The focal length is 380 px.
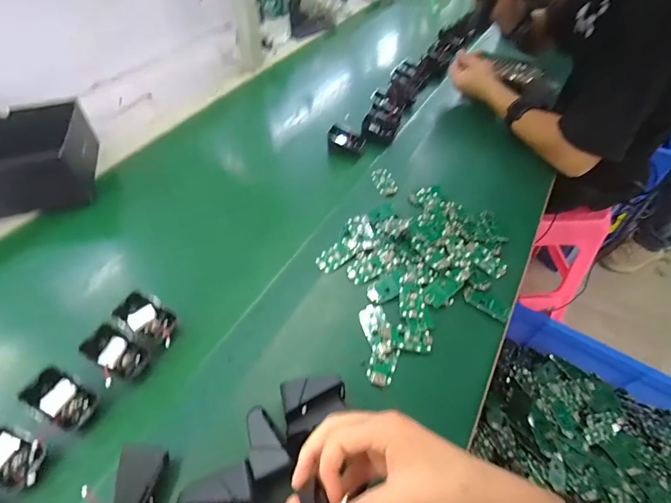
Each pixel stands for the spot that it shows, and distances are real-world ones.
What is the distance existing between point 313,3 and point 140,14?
0.512 metres

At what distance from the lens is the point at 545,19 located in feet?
2.833

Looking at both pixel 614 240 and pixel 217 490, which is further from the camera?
pixel 614 240

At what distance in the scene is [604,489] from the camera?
25.43 inches

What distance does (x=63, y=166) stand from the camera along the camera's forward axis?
55.6cm

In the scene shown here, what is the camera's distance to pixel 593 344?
29.23 inches

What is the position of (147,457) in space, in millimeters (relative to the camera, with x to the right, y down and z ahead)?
(-171, 187, 346)

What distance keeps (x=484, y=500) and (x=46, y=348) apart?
0.610 meters

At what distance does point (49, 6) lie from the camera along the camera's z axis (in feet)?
2.750

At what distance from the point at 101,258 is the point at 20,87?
555mm

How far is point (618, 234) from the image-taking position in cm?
143.8

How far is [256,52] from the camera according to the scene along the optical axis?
930 mm

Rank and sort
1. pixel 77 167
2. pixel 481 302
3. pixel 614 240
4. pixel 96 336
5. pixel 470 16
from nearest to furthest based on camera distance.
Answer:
pixel 96 336, pixel 481 302, pixel 77 167, pixel 470 16, pixel 614 240

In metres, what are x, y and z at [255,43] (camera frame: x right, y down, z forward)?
(-0.193, -0.501, 0.914)

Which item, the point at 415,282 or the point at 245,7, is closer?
the point at 415,282

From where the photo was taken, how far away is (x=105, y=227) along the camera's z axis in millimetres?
630

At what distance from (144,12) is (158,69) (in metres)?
0.122

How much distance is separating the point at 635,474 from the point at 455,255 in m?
0.543

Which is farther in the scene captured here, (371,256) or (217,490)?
(371,256)

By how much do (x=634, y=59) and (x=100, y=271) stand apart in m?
0.937

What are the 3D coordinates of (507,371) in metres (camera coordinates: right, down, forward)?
(0.352, 0.245, 0.777)

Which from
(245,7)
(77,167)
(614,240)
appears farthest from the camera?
(614,240)

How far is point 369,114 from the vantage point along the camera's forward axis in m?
0.722
